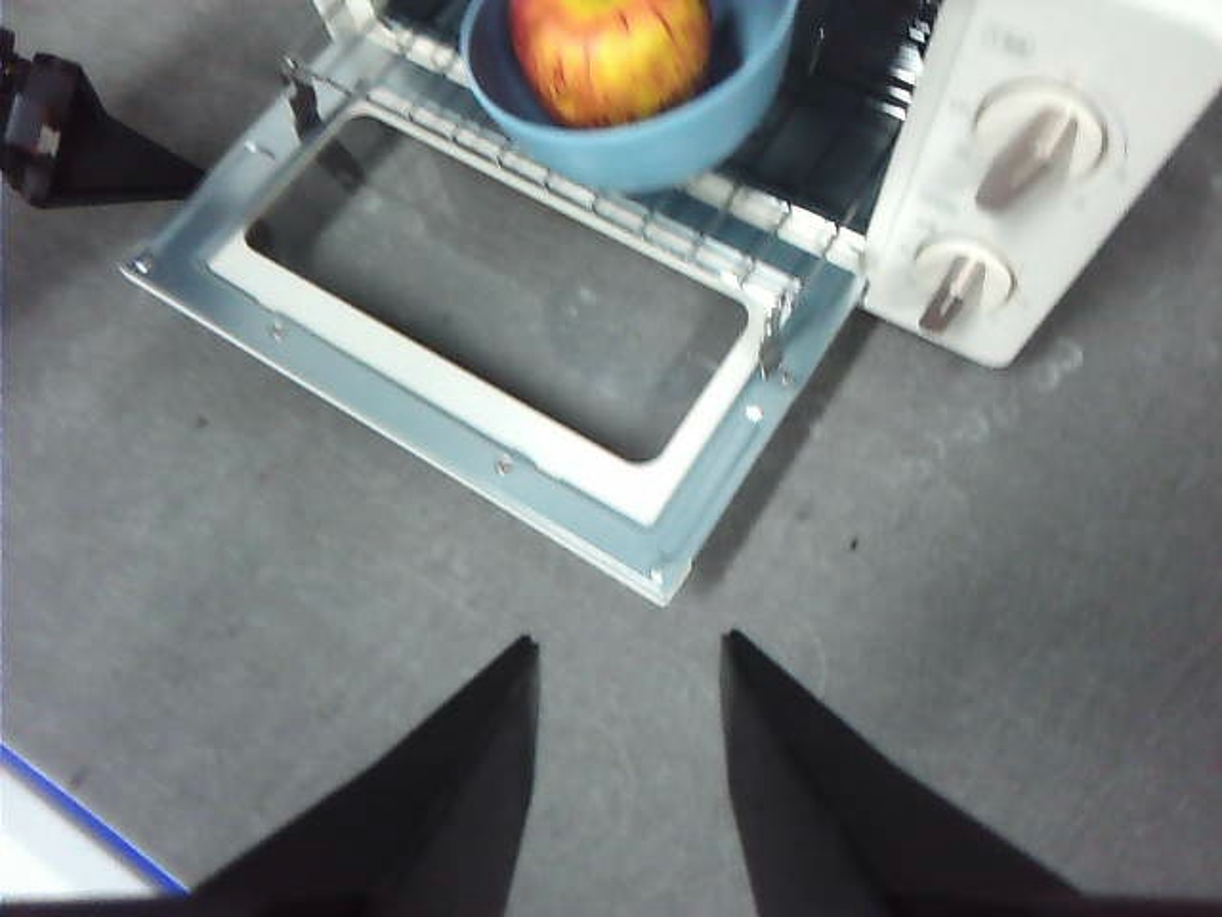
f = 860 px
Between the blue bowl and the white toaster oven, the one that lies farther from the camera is the white toaster oven.
